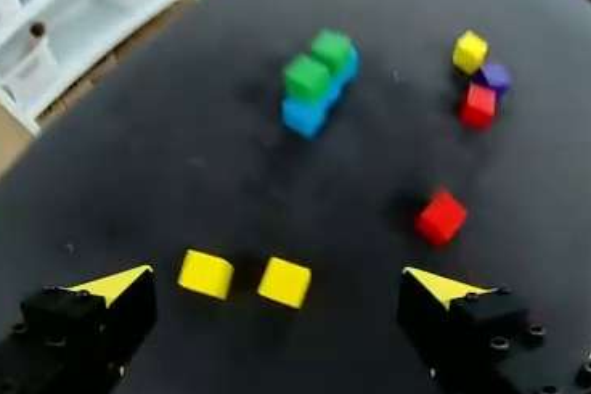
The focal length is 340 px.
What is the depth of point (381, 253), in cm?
26.4
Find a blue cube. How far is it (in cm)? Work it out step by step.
Pixel: (301, 116)
Endpoints: (282, 117), (325, 119)
Size in the image = √((325 − 282)² + (119 − 117)²) = 43 px
Physical size ≈ 4.2 cm
Depth = focal length × physical size ÷ size in the image = 340 × 4.2 ÷ 43 = 33.2 cm
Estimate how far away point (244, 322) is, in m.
0.248
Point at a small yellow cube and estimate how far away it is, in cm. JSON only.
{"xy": [469, 53], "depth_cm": 33.3}
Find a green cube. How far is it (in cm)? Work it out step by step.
Pixel: (309, 77)
Endpoints: (289, 63), (321, 95)
Size in the image = √((321 − 289)² + (95 − 63)²) = 45 px
Physical size ≈ 4.2 cm
Depth = focal length × physical size ÷ size in the image = 340 × 4.2 ÷ 45 = 31.7 cm
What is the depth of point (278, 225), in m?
0.288
